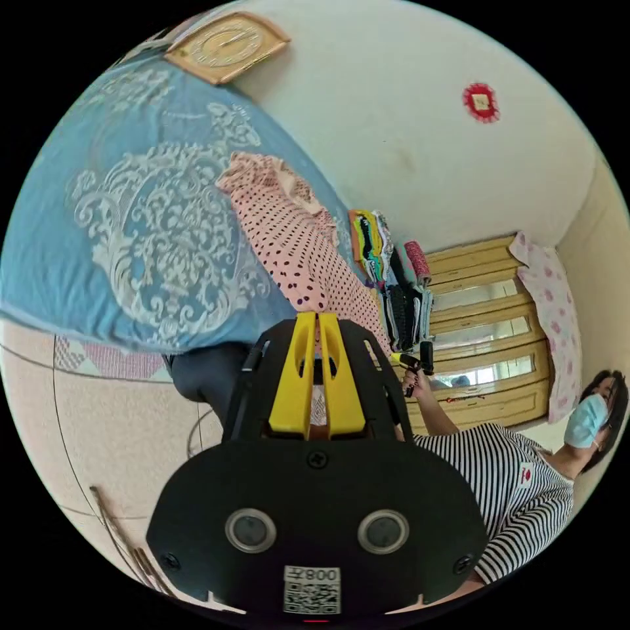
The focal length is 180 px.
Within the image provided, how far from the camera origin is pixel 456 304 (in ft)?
5.454

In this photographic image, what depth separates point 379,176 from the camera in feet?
3.310

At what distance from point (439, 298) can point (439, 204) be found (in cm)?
99.9

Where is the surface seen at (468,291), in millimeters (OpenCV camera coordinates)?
(1661, -329, 1596)

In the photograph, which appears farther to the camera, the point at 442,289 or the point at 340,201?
the point at 442,289

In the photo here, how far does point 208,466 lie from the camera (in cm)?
4.1

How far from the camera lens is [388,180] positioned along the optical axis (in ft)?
3.384

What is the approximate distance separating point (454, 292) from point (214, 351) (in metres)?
2.220

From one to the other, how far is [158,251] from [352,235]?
1.190 meters

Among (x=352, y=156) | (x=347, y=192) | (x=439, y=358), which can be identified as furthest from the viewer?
(x=439, y=358)

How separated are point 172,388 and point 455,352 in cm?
232.0

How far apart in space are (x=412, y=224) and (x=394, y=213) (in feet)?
0.850

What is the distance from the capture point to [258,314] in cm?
39.3

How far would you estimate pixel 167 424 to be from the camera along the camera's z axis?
1.892ft

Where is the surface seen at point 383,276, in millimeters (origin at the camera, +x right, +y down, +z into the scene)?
(490, -328, 1285)

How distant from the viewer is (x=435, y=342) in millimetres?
1745

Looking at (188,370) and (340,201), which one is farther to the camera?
(340,201)

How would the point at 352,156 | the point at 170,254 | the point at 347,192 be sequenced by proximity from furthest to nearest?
the point at 347,192 → the point at 352,156 → the point at 170,254

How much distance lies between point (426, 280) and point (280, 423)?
1774 mm

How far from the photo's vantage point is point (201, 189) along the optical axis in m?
0.305

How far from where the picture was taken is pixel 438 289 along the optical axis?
176.0 centimetres

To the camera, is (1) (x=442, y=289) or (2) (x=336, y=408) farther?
(1) (x=442, y=289)

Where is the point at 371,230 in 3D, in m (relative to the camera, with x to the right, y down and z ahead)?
(0.358, -0.602, 1.106)
